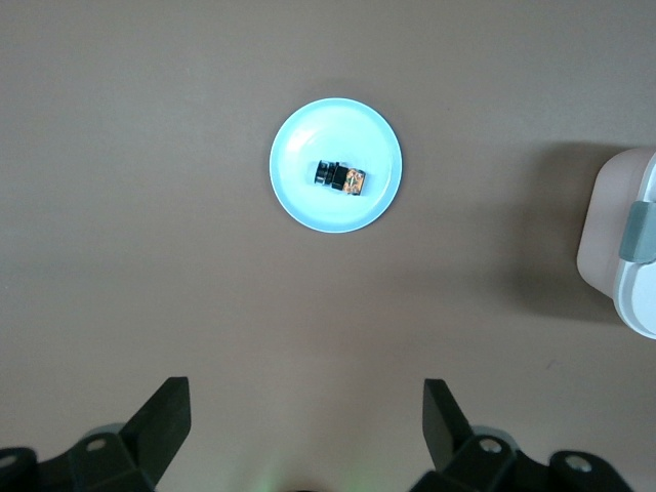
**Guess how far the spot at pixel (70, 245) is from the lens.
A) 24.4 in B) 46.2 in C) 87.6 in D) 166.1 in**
A

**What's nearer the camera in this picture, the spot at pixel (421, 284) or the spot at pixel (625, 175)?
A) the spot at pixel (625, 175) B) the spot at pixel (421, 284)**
A

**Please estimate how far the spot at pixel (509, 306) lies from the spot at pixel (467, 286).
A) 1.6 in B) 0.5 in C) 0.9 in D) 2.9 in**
D

